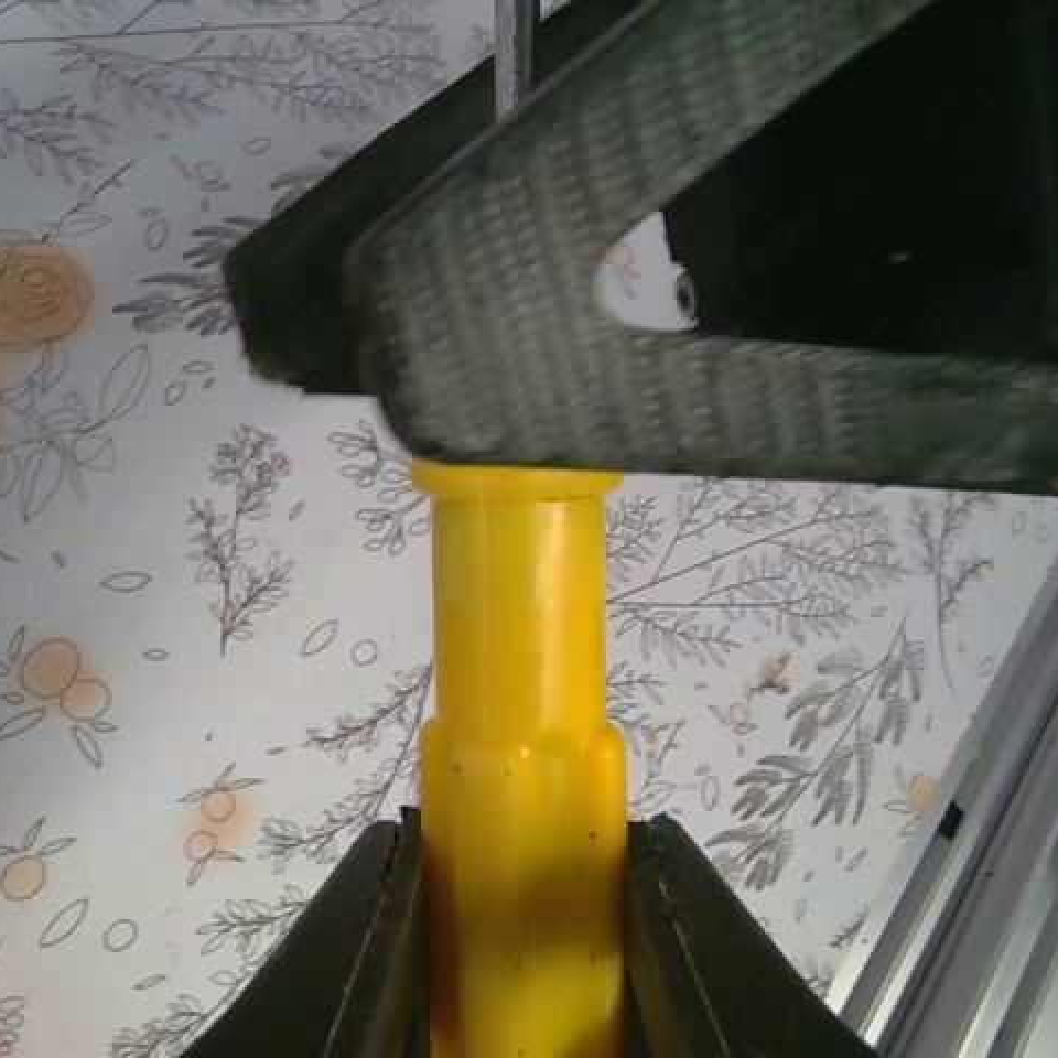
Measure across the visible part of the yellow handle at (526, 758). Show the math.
Actual size ≈ 1.8 cm
Opposite edges: (422, 761), (625, 756)
Size in the image = √((625 − 422)² + (761 − 756)²) = 203 px
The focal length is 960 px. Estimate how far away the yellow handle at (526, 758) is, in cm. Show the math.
Depth = focal length × actual size ÷ size in the image = 960 × 1.8 ÷ 203 = 8.5 cm
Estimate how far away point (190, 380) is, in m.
0.23
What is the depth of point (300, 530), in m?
0.23
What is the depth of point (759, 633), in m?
0.27
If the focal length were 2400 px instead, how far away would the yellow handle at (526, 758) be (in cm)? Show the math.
Depth = focal length × actual size ÷ size in the image = 2400 × 1.8 ÷ 203 = 21.3 cm
